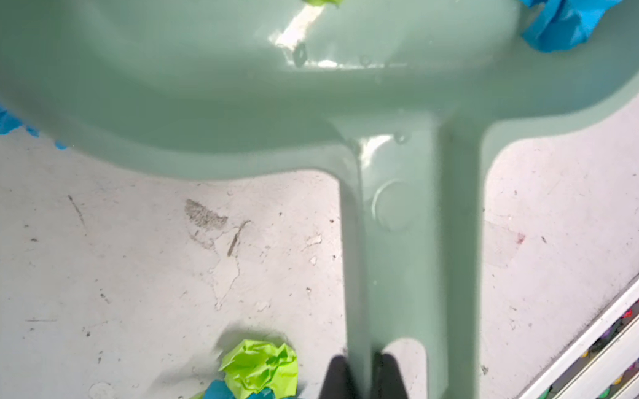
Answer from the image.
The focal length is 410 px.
| estimated depth of the surface at (295,5) (centimeters) | 9.1 |
| direct distance the surface at (295,5)–the surface at (596,237) (centimeters) | 18.3 |
| sensor-to-surface at (607,159) distance (centimeters) | 17.6 |
| further back: the surface at (552,218) or the surface at (353,164) | surface at (552,218) |
| the surface at (548,226) vs the surface at (388,201) depth delta (centimeters) | 10.5 |
| distance from camera to the surface at (596,237) (centimeters) | 19.1 |
| spatial distance the surface at (353,164) to the surface at (552,218) (centimeters) | 15.3 |
